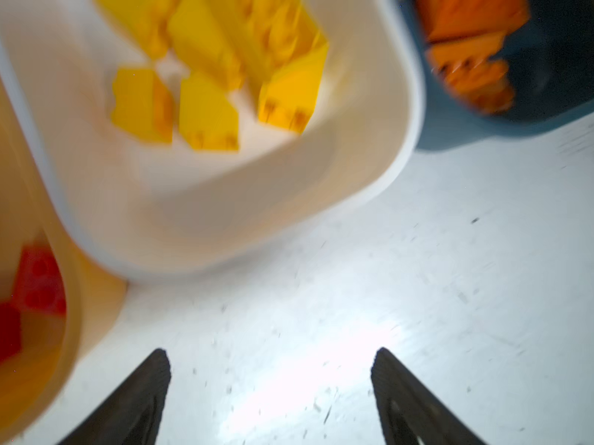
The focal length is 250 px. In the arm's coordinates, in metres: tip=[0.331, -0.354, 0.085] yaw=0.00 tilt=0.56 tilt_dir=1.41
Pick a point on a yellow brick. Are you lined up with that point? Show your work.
Yellow brick: pixel (207, 113)
Where the gripper would land: (258, 308)
Error right in the image ≈ -0.029 m
Error up in the image ≈ 0.107 m
Image right, in the arm's axes = (cos(yaw), sin(yaw)) = (cos(0.00), sin(0.00)) = (1.000, 0.000)
Image up, in the arm's axes = (-sin(yaw), cos(yaw)) = (0.000, 1.000)
Move = error right × image right + error up × image up = -0.029 × (1.000, 0.000) + 0.107 × (0.000, 1.000) = (-0.029, 0.107) m
New position = tip + move = (0.331, -0.354) + (-0.029, 0.107) = (0.302, -0.247) m
Distance to move = √((-0.029)² + 0.107²) = 0.111 m
Lined up (within 0.02 m)? 0.111 ≥ 0.02, so no
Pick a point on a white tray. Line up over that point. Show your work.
White tray: pixel (162, 210)
Where the gripper would land: (258, 308)
Error right in the image ≈ -0.061 m
Error up in the image ≈ 0.061 m
Image right, in the arm's axes = (cos(yaw), sin(yaw)) = (cos(0.00), sin(0.00)) = (1.000, 0.000)
Image up, in the arm's axes = (-sin(yaw), cos(yaw)) = (0.000, 1.000)
Move = error right × image right + error up × image up = -0.061 × (1.000, 0.000) + 0.061 × (0.000, 1.000) = (-0.061, 0.061) m
New position = tip + move = (0.331, -0.354) + (-0.061, 0.061) = (0.270, -0.293) m
Distance to move = √((-0.061)² + 0.061²) = 0.086 m
Lined up already (within 0.02 m)? 0.086 ≥ 0.02, so no
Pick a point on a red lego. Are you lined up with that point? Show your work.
Red lego: pixel (38, 289)
Where the gripper would land: (258, 308)
Error right in the image ≈ -0.121 m
Error up in the image ≈ 0.018 m
Image right, in the arm's axes = (cos(yaw), sin(yaw)) = (cos(0.00), sin(0.00)) = (1.000, 0.000)
Image up, in the arm's axes = (-sin(yaw), cos(yaw)) = (0.000, 1.000)
Move = error right × image right + error up × image up = -0.121 × (1.000, 0.000) + 0.018 × (0.000, 1.000) = (-0.121, 0.018) m
New position = tip + move = (0.331, -0.354) + (-0.121, 0.018) = (0.210, -0.336) m
Distance to move = √((-0.121)² + 0.018²) = 0.122 m
Lined up (within 0.02 m)? 0.122 ≥ 0.02, so no
